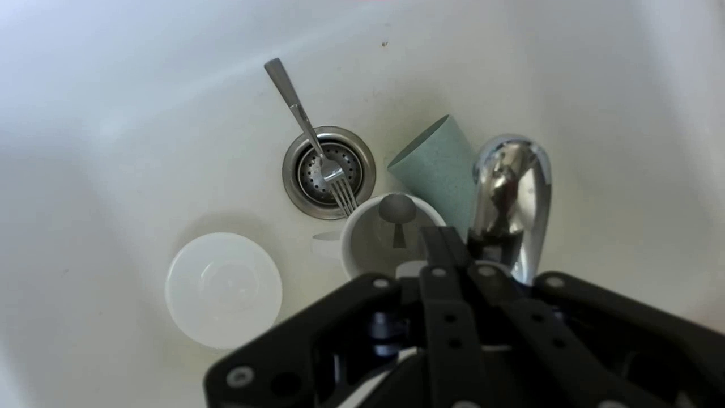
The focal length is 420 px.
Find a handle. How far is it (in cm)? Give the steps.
Position in the image: (273, 67)
Edges: (270, 61), (321, 157)
Size in pixels = √((321 − 270)² + (157 − 61)²) = 109 px
Real size ≈ 12.6 cm
Depth = focal length × real size ÷ size in pixels = 420 × 12.6 ÷ 109 = 48.6 cm
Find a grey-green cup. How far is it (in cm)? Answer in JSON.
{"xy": [431, 166], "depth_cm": 41.7}
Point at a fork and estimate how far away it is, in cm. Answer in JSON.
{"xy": [333, 174], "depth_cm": 51.1}
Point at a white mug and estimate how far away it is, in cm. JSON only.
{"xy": [353, 245], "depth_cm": 38.9}
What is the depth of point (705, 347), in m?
0.093
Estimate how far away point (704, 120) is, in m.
0.302
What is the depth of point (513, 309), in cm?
10.1
